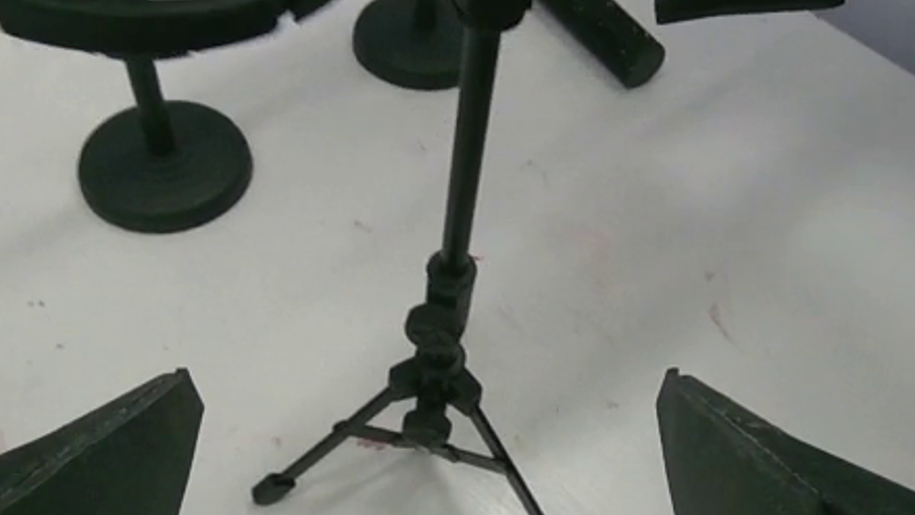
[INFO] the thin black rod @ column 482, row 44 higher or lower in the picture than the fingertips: Higher.
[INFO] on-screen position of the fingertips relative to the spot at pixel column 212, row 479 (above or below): Above.
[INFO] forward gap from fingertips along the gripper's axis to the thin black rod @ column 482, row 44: 115 millimetres.
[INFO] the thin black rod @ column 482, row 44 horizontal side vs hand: Right.
